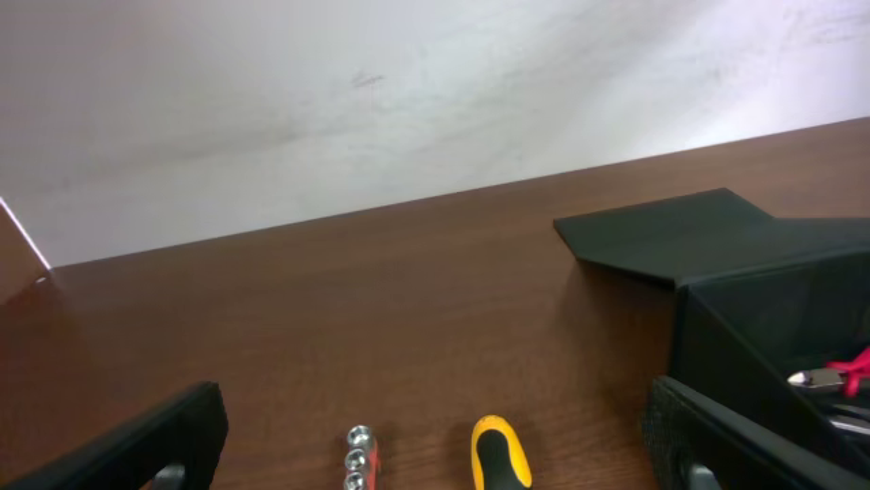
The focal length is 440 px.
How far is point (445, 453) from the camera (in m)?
0.276
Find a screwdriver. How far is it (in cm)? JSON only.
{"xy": [499, 464], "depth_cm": 23.3}
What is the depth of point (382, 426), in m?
0.303
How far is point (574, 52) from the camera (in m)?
0.555
